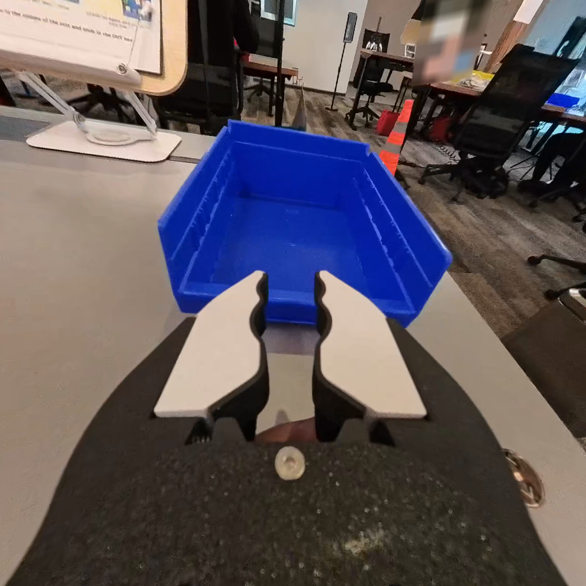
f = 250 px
[request] I'm checking: the blue bin at <203, 222> further than 20 centimeters from the camera?
[reply] yes
[request] Which one is more distant from the lens: the point at <364, 123> or the point at <113, 96>?
[reply] the point at <364, 123>
[request] So is the point at <88, 48> further from the camera than 20 centimeters, would you say?
[reply] yes
[request] Is the point at <312, 204> or the point at <228, 400> the nearer one?
[reply] the point at <228, 400>
[request] Which is closer: the point at <483, 78>, the point at <210, 206>?
[reply] the point at <210, 206>
[request] What's the length of the vector from the point at <312, 204> to the blue bin at <203, 222>?
[reply] about 24.1 centimeters
